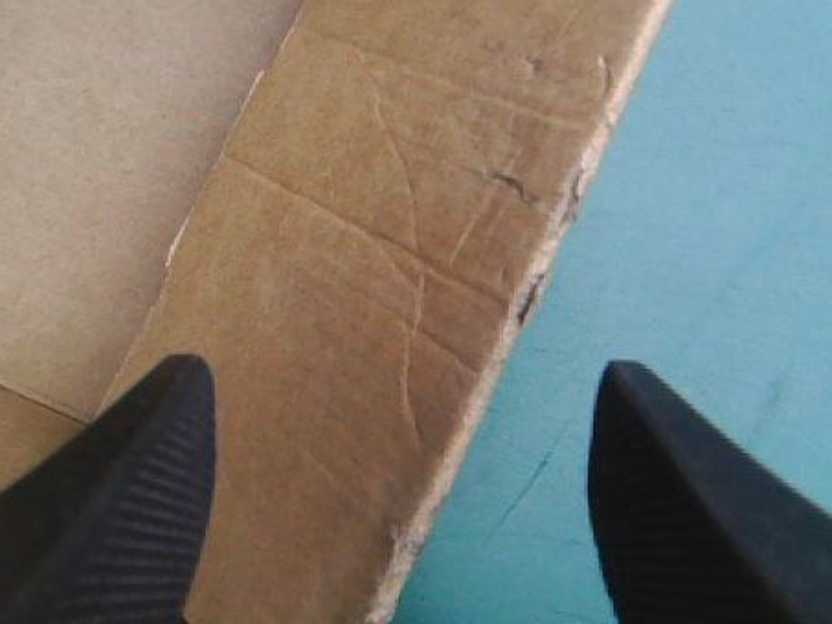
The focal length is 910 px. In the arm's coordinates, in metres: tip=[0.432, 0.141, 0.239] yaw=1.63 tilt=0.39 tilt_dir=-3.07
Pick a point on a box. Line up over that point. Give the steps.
Box: at (331, 30)
Where the gripper would land: (400, 358)
Error right in the picture ≈ -0.019 m
Error up in the picture ≈ 0.076 m
Picture right, in the arm's axes = (cos(yaw), sin(yaw)) = (cos(1.63), sin(1.63)) = (-0.059, 0.998)
Picture up, in the arm's axes = (-sin(yaw), cos(yaw)) = (-0.998, -0.059)
Move = error right * picture right + error up * picture up = -0.019 * (-0.059, 0.998) + 0.076 * (-0.998, -0.059) = (-0.075, -0.023) m
Target = tip + move = (0.432, 0.141) + (-0.075, -0.023) = (0.357, 0.118) m
Length of the move = sqrt((-0.075)^2 + (-0.023)^2) = 0.078 m
Lined up already (within 0.02 m)? 0.078 >= 0.02, so no
